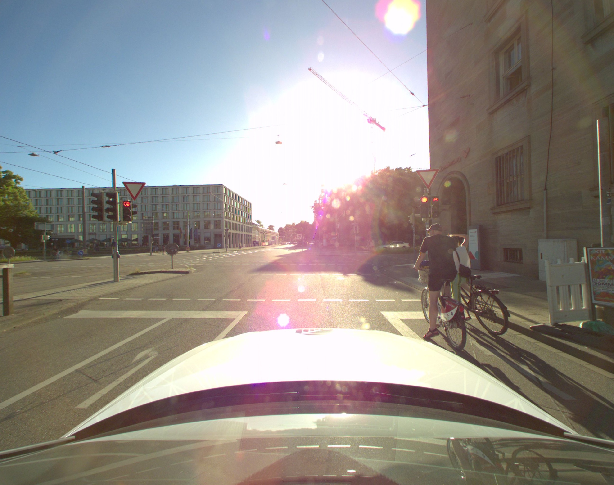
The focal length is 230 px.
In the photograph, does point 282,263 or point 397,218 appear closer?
point 282,263

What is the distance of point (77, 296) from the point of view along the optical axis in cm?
663

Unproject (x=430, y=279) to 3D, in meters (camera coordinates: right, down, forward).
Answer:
(1.89, 0.60, 3.66)

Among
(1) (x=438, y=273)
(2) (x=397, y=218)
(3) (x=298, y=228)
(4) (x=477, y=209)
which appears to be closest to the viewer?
(1) (x=438, y=273)

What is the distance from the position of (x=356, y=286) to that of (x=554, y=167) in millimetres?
7102

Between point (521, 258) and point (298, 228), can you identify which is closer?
point (521, 258)

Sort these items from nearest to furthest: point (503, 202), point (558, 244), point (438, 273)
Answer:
point (438, 273)
point (558, 244)
point (503, 202)

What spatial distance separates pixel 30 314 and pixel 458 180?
16796 mm

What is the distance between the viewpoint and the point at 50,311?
16.8 ft

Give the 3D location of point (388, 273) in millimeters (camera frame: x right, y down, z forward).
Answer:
(3821, 1574, 11342)

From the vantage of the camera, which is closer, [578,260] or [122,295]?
[578,260]

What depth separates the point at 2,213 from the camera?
3497cm

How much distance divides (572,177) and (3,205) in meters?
63.4

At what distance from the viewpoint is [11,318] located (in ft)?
14.9

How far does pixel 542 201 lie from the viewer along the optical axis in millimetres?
7428

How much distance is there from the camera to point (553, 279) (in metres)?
3.67

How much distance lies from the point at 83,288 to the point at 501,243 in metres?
15.5

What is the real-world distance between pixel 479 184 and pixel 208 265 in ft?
53.2

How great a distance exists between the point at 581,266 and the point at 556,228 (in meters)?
4.72

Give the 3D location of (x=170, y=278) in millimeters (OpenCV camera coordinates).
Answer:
(-6195, 1610, 10102)

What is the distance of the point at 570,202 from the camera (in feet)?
21.8

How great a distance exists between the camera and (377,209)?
41386 millimetres

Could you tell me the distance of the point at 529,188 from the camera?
786cm
